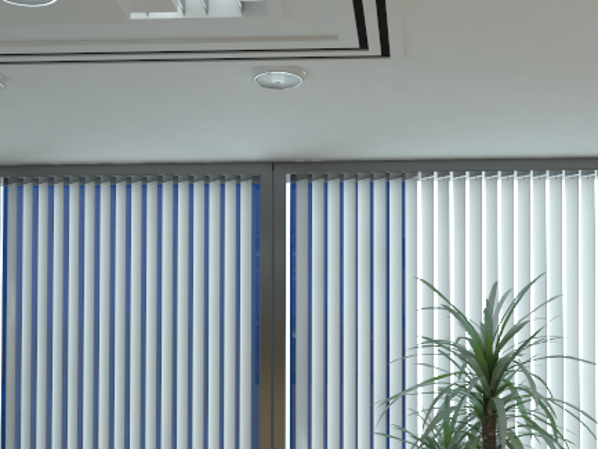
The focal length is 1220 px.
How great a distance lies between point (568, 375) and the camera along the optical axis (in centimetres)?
609

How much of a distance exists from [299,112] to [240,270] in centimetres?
111

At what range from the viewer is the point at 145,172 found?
643cm

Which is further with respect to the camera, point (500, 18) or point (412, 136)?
point (412, 136)

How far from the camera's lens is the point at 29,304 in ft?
21.1

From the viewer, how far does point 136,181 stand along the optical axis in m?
6.54

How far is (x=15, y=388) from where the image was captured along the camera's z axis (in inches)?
252

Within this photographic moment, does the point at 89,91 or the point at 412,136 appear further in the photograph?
the point at 412,136

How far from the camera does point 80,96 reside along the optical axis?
5.44 metres

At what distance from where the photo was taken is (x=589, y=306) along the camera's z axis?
20.2 feet

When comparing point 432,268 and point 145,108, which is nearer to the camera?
point 145,108

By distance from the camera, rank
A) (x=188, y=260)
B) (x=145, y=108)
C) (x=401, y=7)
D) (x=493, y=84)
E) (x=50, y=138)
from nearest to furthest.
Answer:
(x=401, y=7), (x=493, y=84), (x=145, y=108), (x=50, y=138), (x=188, y=260)

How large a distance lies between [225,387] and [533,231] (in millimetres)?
1771

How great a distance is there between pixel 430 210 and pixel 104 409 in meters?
1.96

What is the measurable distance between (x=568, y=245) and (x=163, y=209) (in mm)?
2095

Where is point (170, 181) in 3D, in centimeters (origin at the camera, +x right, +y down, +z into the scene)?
(-66, -21, 650)

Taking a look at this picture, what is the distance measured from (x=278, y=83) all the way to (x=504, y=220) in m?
1.70

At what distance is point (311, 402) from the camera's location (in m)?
6.23

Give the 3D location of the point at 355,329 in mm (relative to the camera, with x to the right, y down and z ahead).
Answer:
(290, 534, 6291)

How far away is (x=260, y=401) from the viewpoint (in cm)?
610

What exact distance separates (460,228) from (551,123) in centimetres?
84

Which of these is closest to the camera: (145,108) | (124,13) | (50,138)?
(124,13)

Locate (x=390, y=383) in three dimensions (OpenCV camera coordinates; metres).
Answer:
(0.46, 0.80, 6.19)
